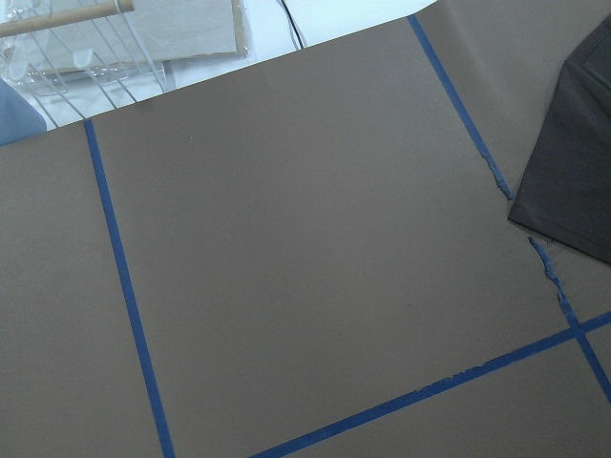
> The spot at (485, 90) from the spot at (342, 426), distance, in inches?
15.6 inches
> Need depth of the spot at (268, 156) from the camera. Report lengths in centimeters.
49.2 centimeters
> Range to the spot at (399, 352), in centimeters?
43.0 centimeters
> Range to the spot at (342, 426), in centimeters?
41.3 centimeters
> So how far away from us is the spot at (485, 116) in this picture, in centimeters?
50.1 centimeters
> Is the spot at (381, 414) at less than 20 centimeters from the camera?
no
